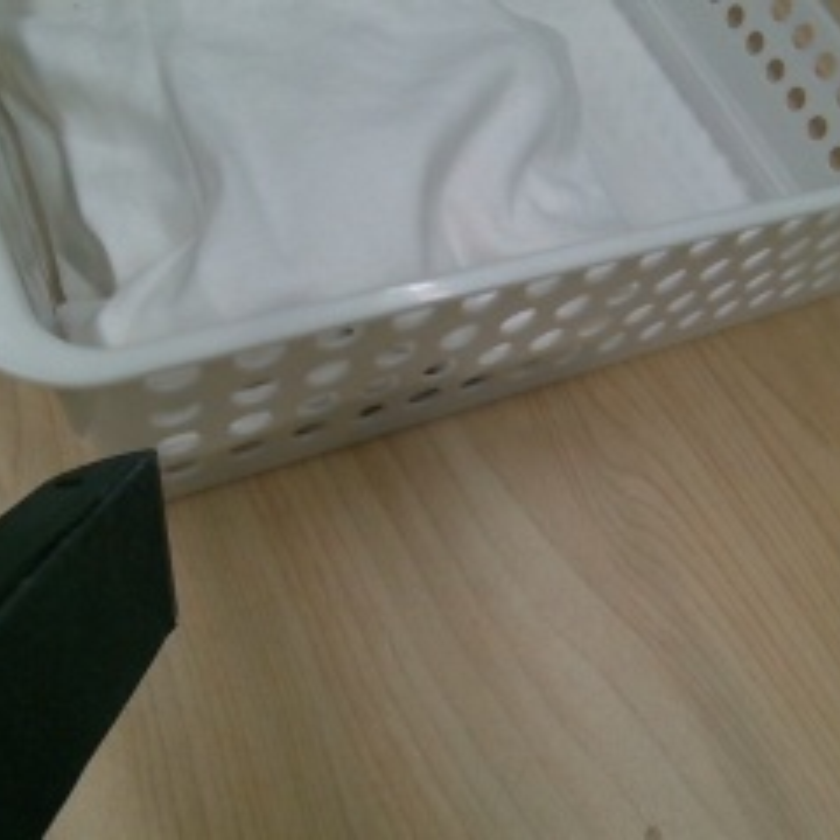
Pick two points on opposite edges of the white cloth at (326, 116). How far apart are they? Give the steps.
Physical size ≈ 15.8 cm
Opposite edges: (32, 182), (568, 63)
Size in pixels = √((568 - 32)² + (182 - 63)²) = 549 px
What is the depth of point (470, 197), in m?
0.19
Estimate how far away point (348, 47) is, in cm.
19.8
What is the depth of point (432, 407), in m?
0.20
